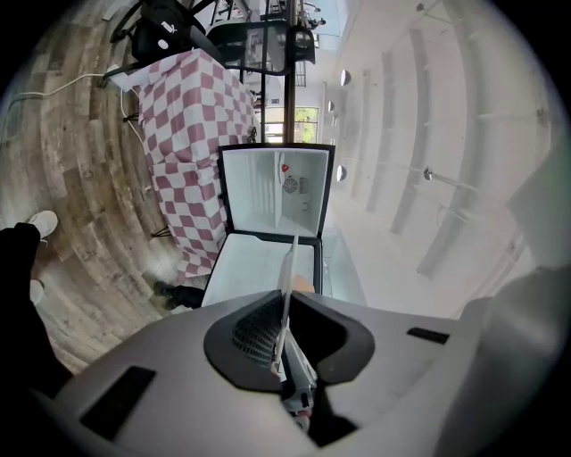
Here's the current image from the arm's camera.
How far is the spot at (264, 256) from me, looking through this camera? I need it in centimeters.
The camera is 56.9 cm from the spot at (264, 256).

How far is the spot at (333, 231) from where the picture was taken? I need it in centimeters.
Roughly 355.9 cm.

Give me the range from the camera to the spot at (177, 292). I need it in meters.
About 1.076 m from the camera.

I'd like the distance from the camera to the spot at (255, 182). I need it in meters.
0.757 m.

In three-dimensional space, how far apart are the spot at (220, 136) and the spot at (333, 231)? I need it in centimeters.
It comes to 349.2 cm.

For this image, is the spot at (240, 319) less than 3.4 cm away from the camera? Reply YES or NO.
NO.

